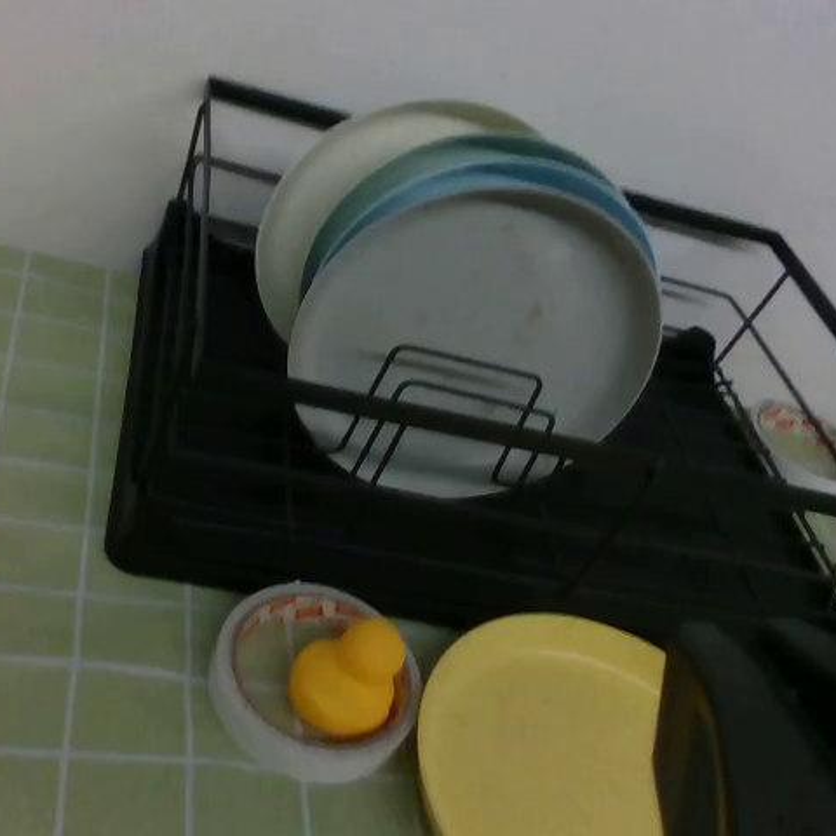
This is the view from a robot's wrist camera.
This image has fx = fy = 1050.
Q1. Width across the little yellow duck at [340, 678], please.
A1. About 5.4 cm.

